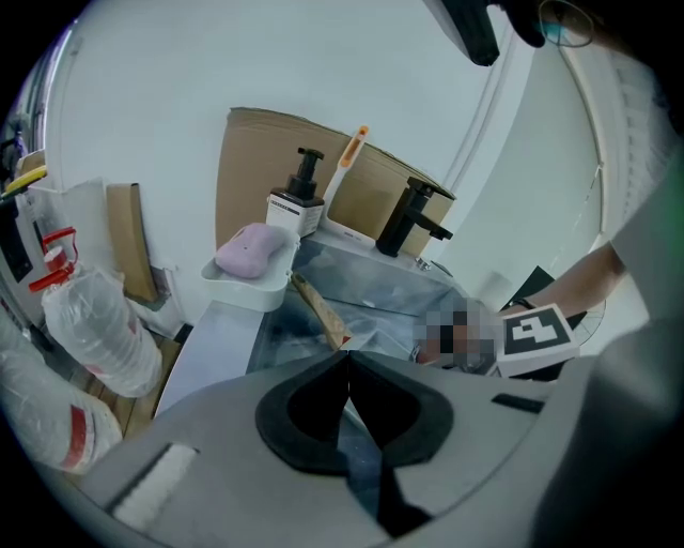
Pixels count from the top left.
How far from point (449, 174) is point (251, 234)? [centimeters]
The distance is about 50.8 centimeters.

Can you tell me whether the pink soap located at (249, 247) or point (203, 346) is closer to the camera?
The nearer one is point (203, 346).

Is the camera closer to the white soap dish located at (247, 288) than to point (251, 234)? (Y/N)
Y

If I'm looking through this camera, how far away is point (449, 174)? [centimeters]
Around 36.7 centimeters.

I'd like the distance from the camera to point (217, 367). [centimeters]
Somewhere near 8.2 centimeters.

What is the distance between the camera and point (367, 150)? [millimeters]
Roughly 312 millimeters.

